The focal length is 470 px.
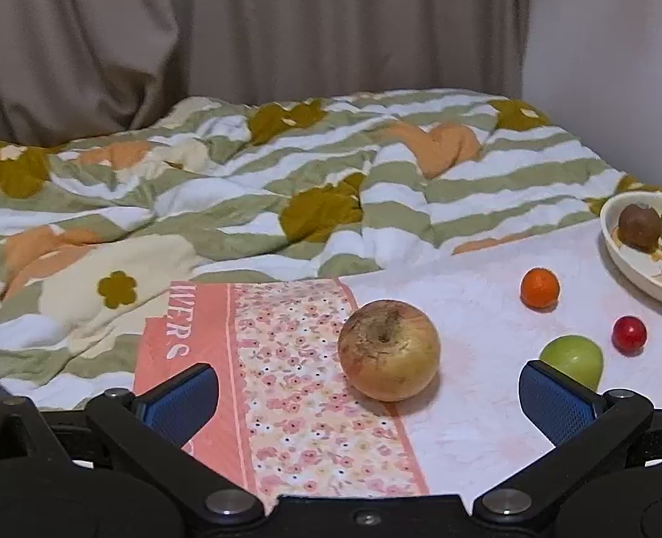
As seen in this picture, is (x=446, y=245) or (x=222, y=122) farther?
(x=222, y=122)

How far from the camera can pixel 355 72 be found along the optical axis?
141.9 cm

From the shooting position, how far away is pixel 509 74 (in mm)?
1413

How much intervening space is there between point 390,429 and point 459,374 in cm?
7.3

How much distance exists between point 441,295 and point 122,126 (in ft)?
3.983

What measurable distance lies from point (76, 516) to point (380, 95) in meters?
1.407

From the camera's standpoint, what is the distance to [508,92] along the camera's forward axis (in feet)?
4.741

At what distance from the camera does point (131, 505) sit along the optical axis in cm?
5.9

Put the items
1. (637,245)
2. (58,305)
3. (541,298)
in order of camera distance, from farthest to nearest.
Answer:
(58,305) > (637,245) > (541,298)

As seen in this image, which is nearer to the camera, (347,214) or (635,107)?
(347,214)

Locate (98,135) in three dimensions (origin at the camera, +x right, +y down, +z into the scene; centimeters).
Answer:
(-69.5, -38.8, 123.2)

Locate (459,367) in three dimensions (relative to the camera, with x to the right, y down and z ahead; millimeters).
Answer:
(99, 78, 354)

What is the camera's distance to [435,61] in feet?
4.894

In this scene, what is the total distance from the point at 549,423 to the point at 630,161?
1221mm

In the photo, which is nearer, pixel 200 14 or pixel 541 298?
pixel 541 298

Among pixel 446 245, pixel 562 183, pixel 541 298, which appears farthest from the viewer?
pixel 562 183

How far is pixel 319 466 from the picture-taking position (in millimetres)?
297

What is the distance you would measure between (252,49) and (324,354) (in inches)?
48.59

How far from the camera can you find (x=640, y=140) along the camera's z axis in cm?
98.5

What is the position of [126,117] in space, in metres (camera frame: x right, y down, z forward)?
(-0.619, -0.446, 1.259)

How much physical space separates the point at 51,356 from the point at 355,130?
832 millimetres

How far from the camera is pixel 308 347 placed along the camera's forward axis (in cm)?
38.2

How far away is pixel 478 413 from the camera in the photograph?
0.319 metres
